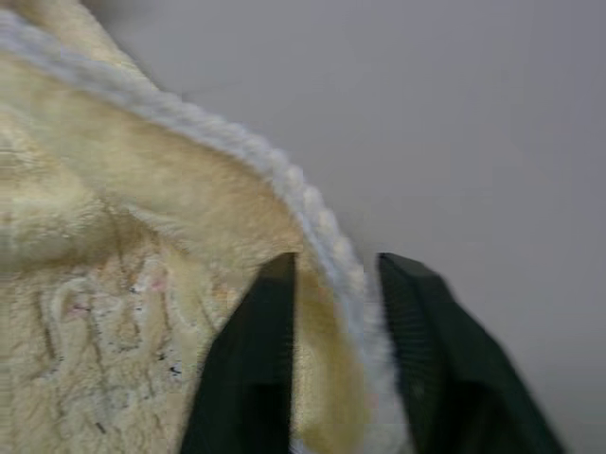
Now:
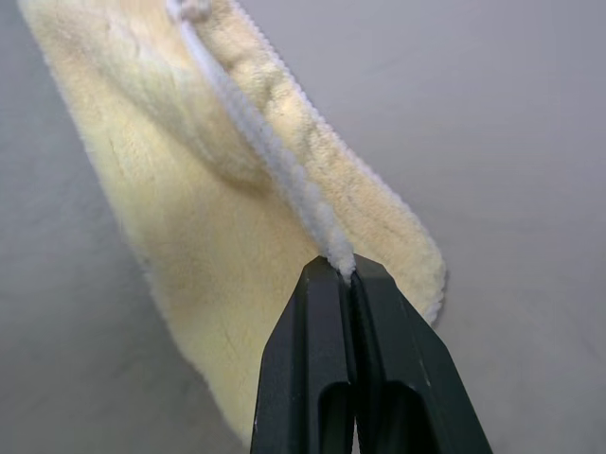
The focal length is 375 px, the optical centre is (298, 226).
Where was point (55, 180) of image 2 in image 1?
out of view
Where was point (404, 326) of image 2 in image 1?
on the gripper
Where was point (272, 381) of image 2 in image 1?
on the gripper
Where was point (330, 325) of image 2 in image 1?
on the gripper
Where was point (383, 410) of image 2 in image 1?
on the gripper
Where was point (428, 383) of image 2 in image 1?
on the gripper
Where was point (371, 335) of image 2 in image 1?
on the gripper
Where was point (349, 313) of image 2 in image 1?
on the gripper
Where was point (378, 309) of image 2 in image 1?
on the gripper
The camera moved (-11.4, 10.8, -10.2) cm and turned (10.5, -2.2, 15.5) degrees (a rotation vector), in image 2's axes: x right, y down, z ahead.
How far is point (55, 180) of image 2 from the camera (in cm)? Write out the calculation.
In image 1: out of view, so can't triangulate
Depth ≈ 19.3 cm
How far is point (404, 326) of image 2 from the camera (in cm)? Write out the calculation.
In image 1: it moves with the camera, so can't triangulate
Depth ≈ 6.7 cm
